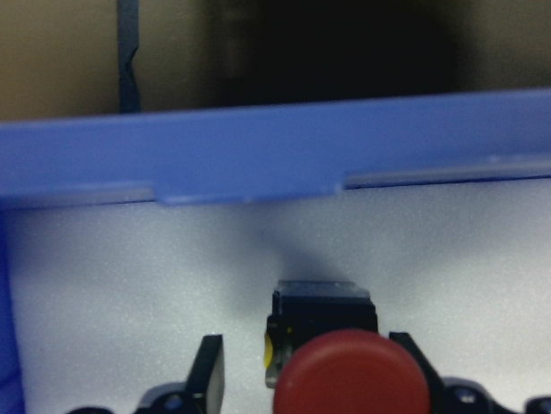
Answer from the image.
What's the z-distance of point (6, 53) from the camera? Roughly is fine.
About 20 cm.
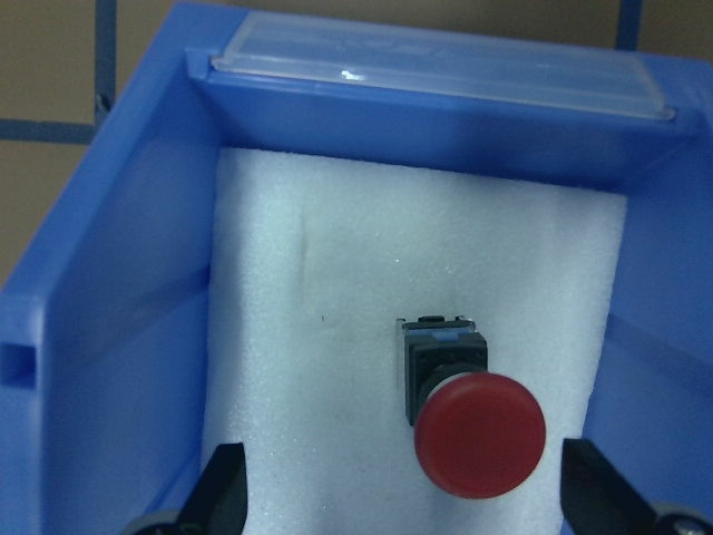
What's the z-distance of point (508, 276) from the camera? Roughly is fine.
About 22 cm.
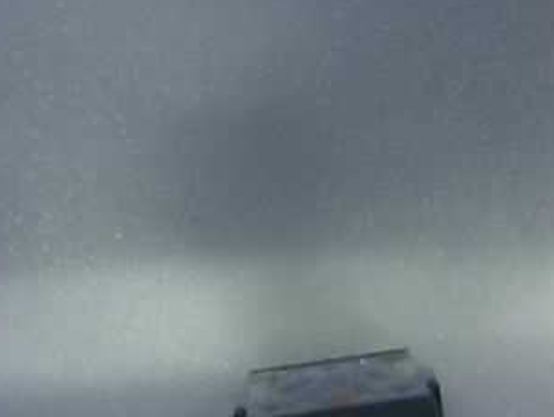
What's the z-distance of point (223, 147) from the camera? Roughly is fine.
About 19 cm.
